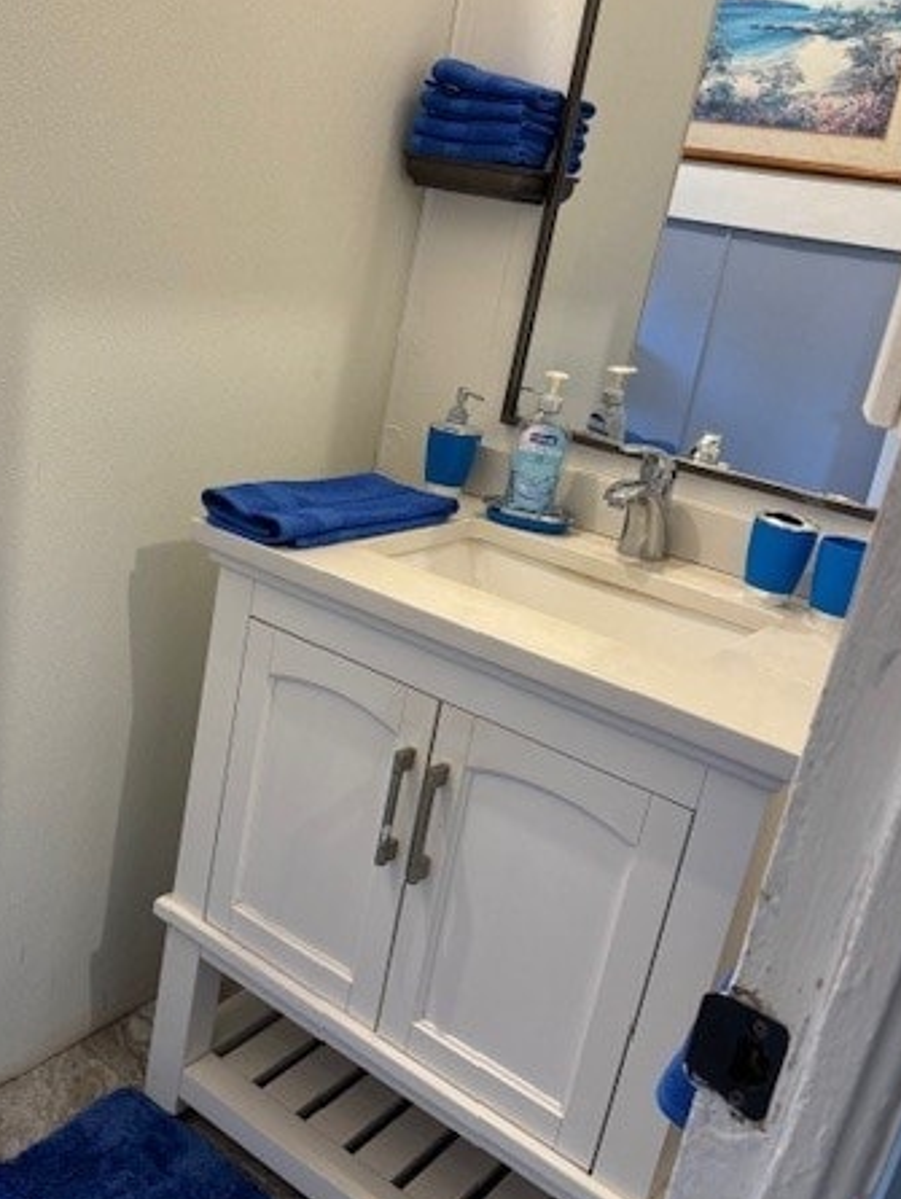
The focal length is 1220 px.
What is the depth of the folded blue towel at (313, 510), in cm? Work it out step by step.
Edge pixels: (204, 520), (458, 502)
Physical size: about 32.0 cm
Apparent size = sqrt((458 - 204)^2 + (520 - 502)^2) = 255 px
Distance from the camera = focal length * physical size / apparent size = 1220 * 32.0 / 255 = 153.1 cm
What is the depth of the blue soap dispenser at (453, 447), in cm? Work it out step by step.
Edge pixels: (464, 387), (441, 491)
Physical size: about 15.5 cm
Apparent size = sqrt((464 - 441)^2 + (491 - 387)^2) = 107 px
Distance from the camera = focal length * physical size / apparent size = 1220 * 15.5 / 107 = 176.7 cm
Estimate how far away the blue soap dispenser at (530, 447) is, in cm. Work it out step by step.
Edge pixels: (548, 370), (531, 523)
Physical size: about 21.5 cm
Apparent size = sqrt((548 - 531)^2 + (523 - 370)^2) = 154 px
Distance from the camera = focal length * physical size / apparent size = 1220 * 21.5 / 154 = 170.3 cm
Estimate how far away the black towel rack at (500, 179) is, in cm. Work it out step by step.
Edge pixels: (402, 167), (574, 191)
Physical size: about 24.1 cm
Apparent size = sqrt((574 - 402)^2 + (191 - 167)^2) = 174 px
Distance from the camera = focal length * physical size / apparent size = 1220 * 24.1 / 174 = 169.0 cm
